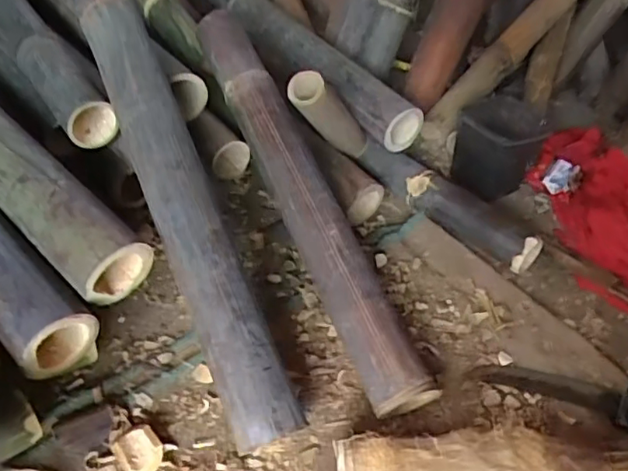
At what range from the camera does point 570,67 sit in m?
1.158

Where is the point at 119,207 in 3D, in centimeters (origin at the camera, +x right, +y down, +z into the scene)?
(-27.8, -3.9, 85.8)

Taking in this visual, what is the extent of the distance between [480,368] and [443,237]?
8.68 inches

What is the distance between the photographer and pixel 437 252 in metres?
0.841

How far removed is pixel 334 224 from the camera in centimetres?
68.8

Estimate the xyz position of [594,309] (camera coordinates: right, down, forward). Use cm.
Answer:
(37.4, 9.9, 79.3)

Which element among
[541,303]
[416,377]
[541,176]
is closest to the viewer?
[416,377]

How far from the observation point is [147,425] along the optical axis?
58.7cm

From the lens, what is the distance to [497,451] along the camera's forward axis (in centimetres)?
56.2

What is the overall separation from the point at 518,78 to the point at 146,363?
828mm

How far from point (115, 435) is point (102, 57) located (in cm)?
42.9

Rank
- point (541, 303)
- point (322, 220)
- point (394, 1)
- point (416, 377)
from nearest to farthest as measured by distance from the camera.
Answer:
point (416, 377) < point (322, 220) < point (541, 303) < point (394, 1)

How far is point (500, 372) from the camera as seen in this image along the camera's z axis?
2.295 feet

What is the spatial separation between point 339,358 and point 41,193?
0.368 meters

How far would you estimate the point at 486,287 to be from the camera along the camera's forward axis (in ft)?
2.615

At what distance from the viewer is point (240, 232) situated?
2.744 feet

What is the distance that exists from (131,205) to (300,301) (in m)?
0.277

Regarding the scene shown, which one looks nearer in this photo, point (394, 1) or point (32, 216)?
point (32, 216)

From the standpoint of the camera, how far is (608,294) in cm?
79.3

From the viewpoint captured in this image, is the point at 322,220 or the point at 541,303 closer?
the point at 322,220

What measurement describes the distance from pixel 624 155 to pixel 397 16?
46.1 centimetres

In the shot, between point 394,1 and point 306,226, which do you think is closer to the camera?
point 306,226

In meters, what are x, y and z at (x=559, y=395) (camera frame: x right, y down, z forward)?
(0.281, 0.183, 0.683)
